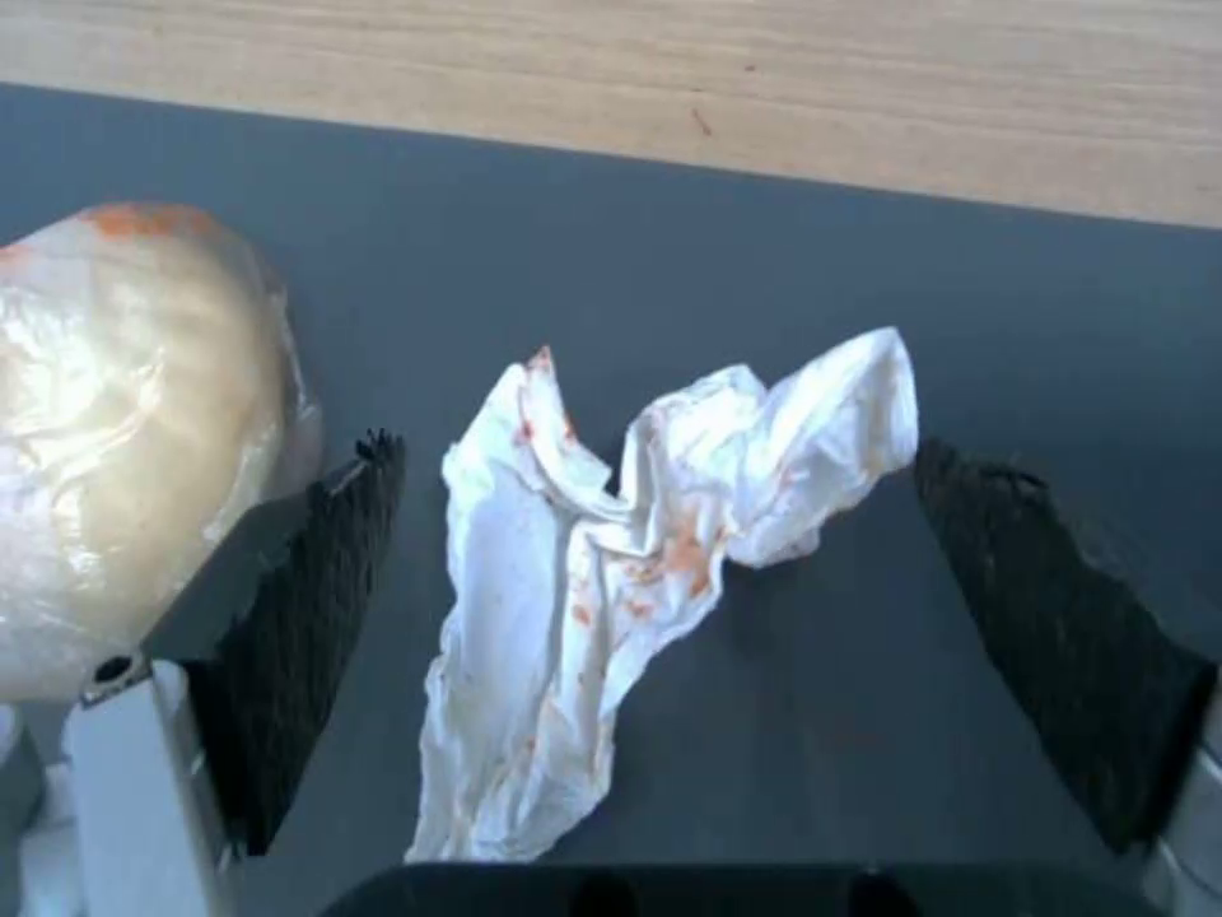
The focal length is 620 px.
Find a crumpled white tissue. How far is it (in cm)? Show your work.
Pixel: (638, 547)
Endpoints: (468, 428), (691, 631)
Size in the image = √((691 - 468)² + (631 - 428)²) = 302 px
Actual size ≈ 6.4 cm
Depth = focal length × actual size / size in the image = 620 × 6.4 / 302 = 13.1 cm
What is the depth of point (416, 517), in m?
0.169
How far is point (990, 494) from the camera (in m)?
0.098
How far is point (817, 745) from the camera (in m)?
0.149
